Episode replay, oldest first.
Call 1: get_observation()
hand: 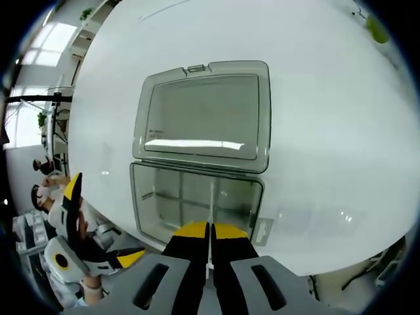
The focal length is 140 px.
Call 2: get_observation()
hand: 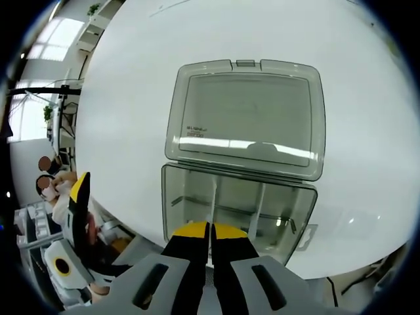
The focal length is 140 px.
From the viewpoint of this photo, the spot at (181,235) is 8.1cm away.
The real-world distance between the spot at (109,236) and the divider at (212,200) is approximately 200.3cm.
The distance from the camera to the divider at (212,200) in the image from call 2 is 17.7cm.
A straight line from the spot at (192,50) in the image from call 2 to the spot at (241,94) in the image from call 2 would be 12.6cm long.
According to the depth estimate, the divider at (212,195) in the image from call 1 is 17.5cm from the camera.
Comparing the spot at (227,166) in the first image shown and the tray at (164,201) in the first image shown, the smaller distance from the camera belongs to the spot at (227,166) in the first image shown.
